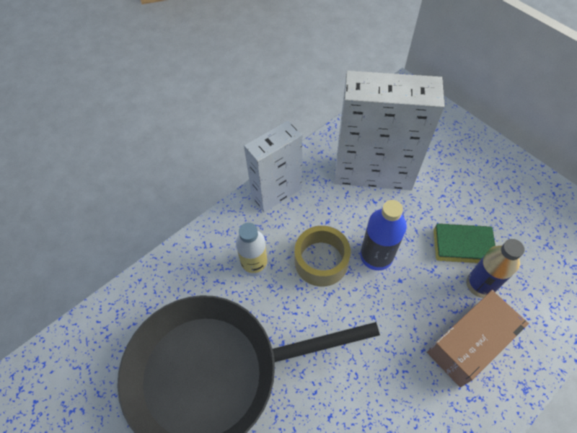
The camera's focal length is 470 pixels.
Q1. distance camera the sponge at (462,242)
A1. 33.0 in.

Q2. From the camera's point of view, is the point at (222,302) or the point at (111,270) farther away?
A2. The point at (111,270).

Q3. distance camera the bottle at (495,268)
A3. 28.5 in.

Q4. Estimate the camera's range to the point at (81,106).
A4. 79.2 in.

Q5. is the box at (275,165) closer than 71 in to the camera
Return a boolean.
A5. True

